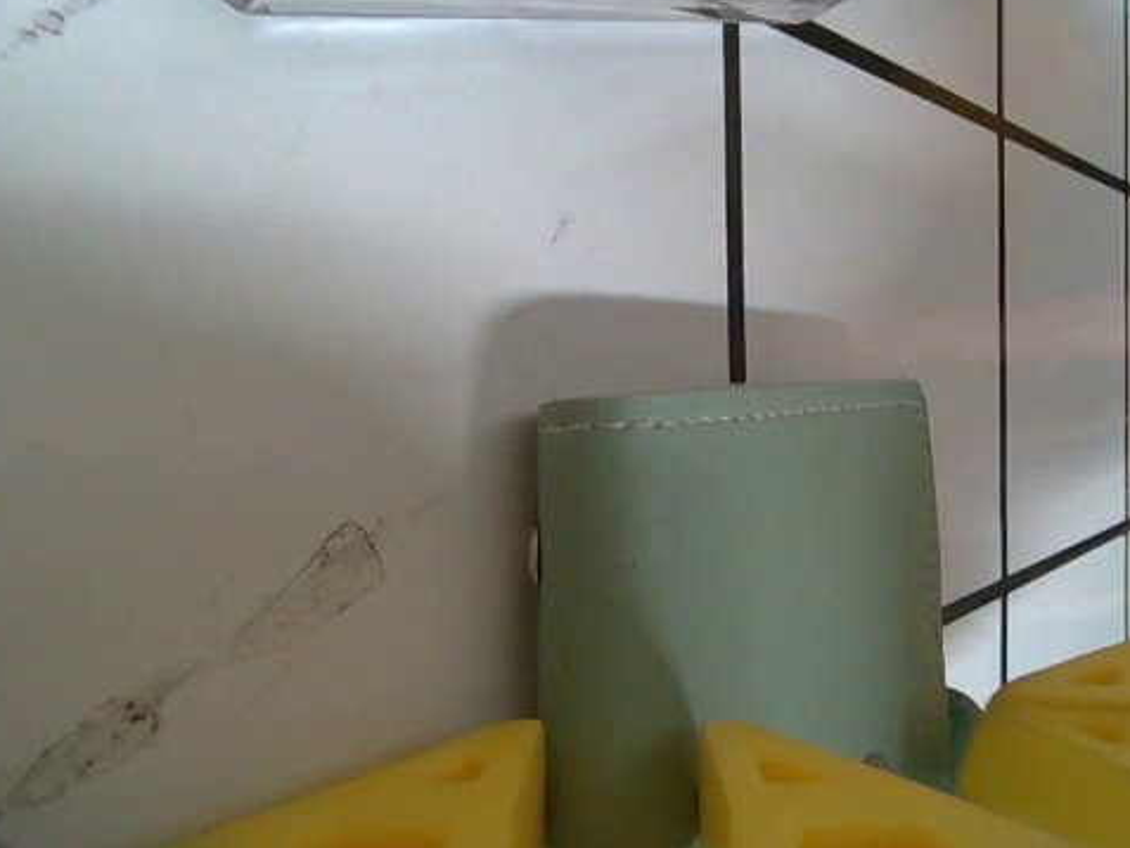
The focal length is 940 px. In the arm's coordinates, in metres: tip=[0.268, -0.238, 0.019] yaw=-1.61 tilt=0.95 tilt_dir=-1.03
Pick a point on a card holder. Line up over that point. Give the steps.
Card holder: pixel (733, 560)
Where the gripper would land: (623, 763)
Offset right in the image ~ 0.015 m
Offset up in the image ~ 0.020 m
Image right, in the arm's axes = (cos(yaw), sin(yaw)) = (cos(-1.61), sin(-1.61)) = (-0.039, -0.999)
Image up, in the arm's axes = (-sin(yaw), cos(yaw)) = (0.999, -0.039)
Move = offset right * image right + offset up * image up = 0.015 * (-0.039, -0.999) + 0.020 * (0.999, -0.039) = (0.019, -0.016) m
New position = tip + move = (0.268, -0.238) + (0.019, -0.016) = (0.287, -0.254) m
Distance to move = sqrt(0.019**2 + (-0.016)**2) = 0.025 m
Lined up already (within 0.02 m)? 0.025 >= 0.02, so no
